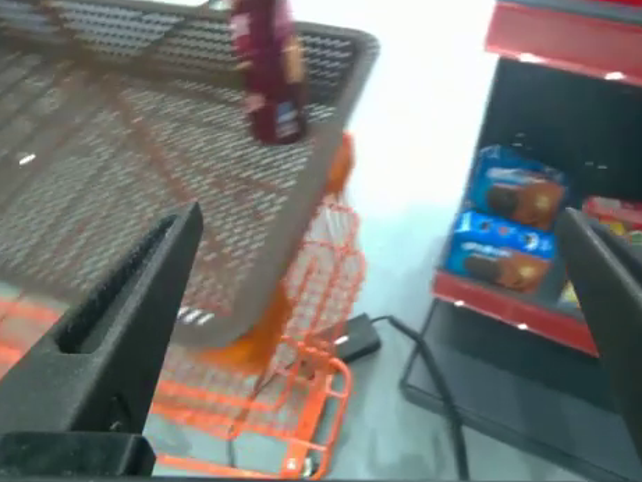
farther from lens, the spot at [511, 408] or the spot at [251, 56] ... The spot at [511, 408].
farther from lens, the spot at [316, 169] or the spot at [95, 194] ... The spot at [95, 194].
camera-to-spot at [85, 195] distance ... 0.44 m.
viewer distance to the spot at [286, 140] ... 0.46 m.
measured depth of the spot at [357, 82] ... 0.44 m.
